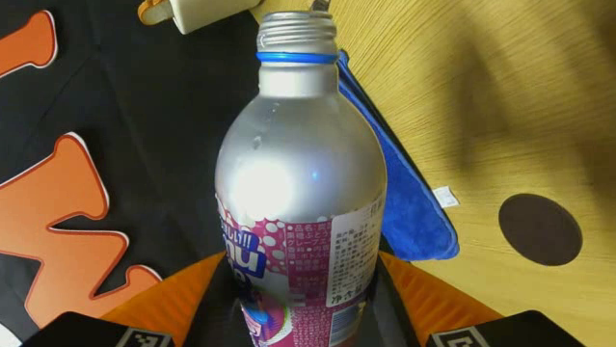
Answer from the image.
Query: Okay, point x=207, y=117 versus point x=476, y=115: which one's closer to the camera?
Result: point x=476, y=115
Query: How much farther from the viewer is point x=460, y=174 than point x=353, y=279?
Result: 17.4 cm
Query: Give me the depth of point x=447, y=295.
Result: 10.3 cm
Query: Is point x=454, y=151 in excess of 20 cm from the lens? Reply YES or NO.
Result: YES
